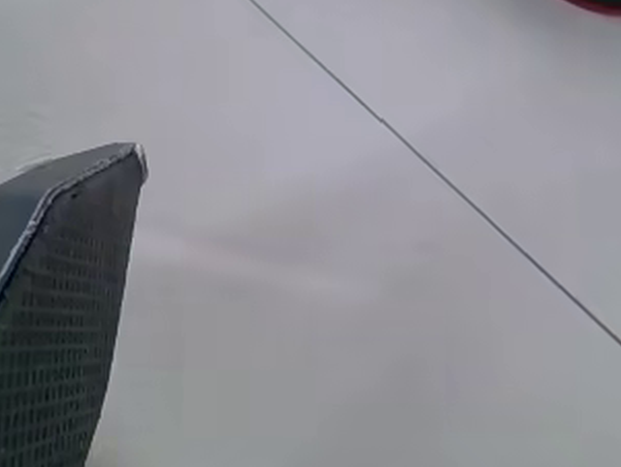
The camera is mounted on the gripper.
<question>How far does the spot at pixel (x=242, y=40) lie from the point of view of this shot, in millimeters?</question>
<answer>~395 millimetres</answer>
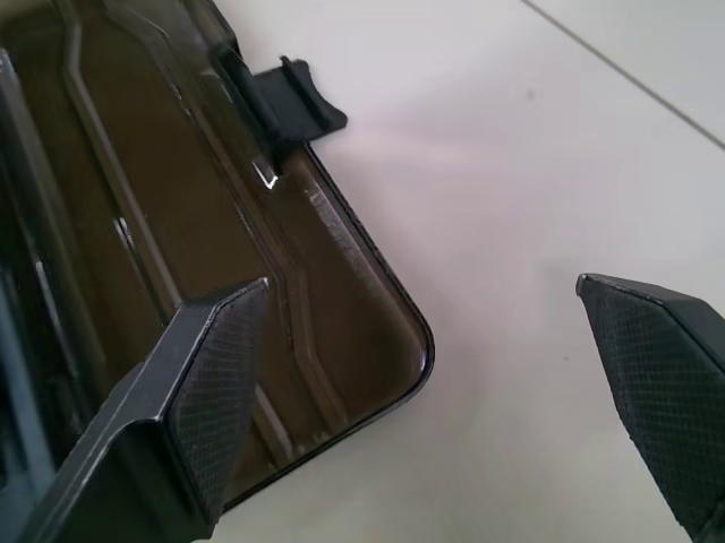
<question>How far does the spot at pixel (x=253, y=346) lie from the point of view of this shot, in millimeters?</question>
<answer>~91 millimetres</answer>
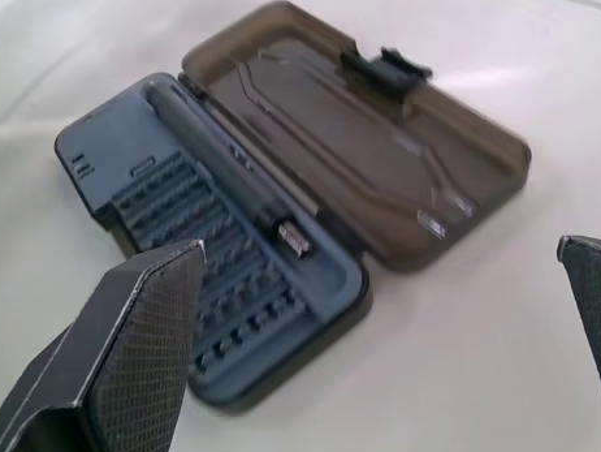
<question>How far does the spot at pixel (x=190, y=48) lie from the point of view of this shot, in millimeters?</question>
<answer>~363 millimetres</answer>
